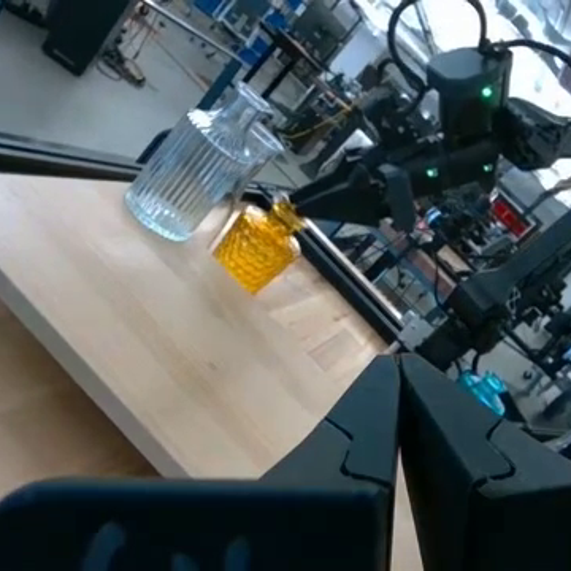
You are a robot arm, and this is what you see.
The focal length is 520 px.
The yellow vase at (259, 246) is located 43.3 centimeters from the end effector's fingertips.
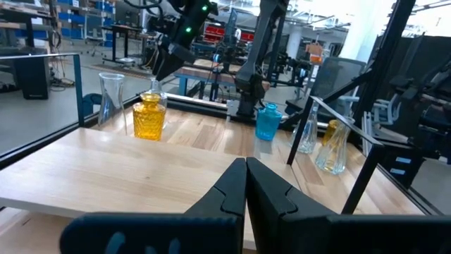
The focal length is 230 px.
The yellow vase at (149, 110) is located 44.0 centimeters from the end effector's fingertips.
